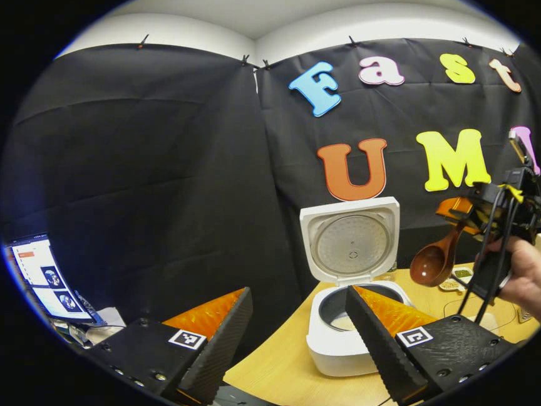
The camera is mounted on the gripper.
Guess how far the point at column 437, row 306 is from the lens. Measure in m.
0.340 m
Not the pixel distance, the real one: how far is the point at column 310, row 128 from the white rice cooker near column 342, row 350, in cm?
94.6 cm
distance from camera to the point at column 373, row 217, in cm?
38.6 cm
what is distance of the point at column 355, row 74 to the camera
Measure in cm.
72.0 cm
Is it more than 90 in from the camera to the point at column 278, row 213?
no
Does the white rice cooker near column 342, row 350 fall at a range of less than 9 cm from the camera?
no
